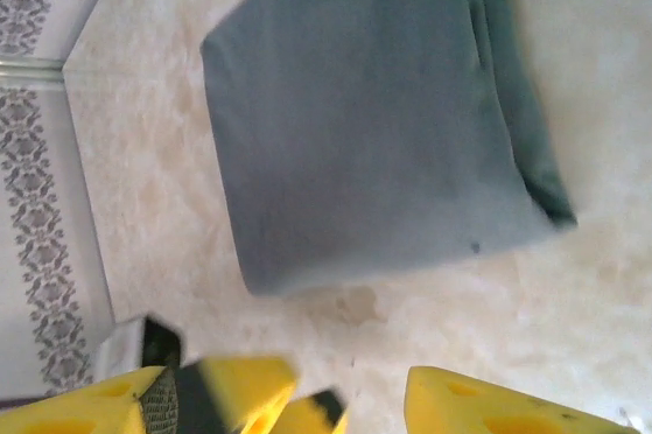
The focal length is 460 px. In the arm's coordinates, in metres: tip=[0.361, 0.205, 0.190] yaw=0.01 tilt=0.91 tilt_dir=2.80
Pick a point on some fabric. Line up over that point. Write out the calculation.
Fabric: at (381, 135)
Going straight down, the gripper lands at: (590, 249)
Offset right in the picture: about -0.096 m
Offset up in the picture: about 0.051 m
Picture right, in the arm's axes = (cos(yaw), sin(yaw)) = (cos(0.01), sin(0.01)) = (1.000, 0.010)
Picture up, in the arm's axes = (-sin(yaw), cos(yaw)) = (-0.010, 1.000)
Move = offset right * picture right + offset up * picture up = -0.096 * (1.000, 0.010) + 0.051 * (-0.010, 1.000) = (-0.097, 0.050) m
Goal = tip + move = (0.361, 0.205) + (-0.097, 0.050) = (0.264, 0.255) m
Distance to move = sqrt((-0.097)^2 + 0.050^2) = 0.109 m
Lined up before the move (within 0.02 m)? 0.109 >= 0.02, so no
